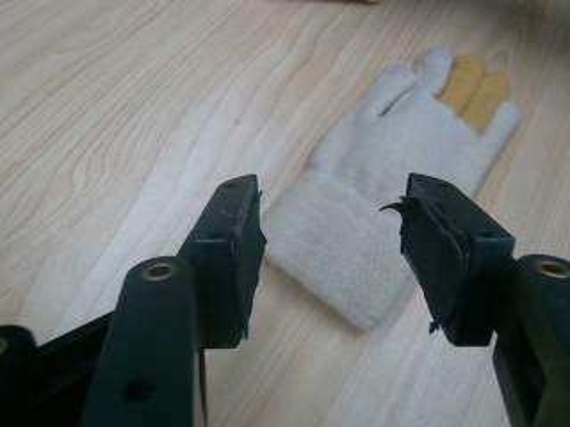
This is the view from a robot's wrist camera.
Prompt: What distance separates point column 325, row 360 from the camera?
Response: 17.2 cm

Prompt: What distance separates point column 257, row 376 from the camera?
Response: 16.7 cm

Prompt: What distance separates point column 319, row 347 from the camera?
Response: 17.4 cm

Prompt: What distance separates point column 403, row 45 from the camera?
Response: 27.1 cm

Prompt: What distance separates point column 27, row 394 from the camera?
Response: 6.0 cm

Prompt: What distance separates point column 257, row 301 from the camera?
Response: 18.2 cm

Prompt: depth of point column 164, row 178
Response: 20.8 cm

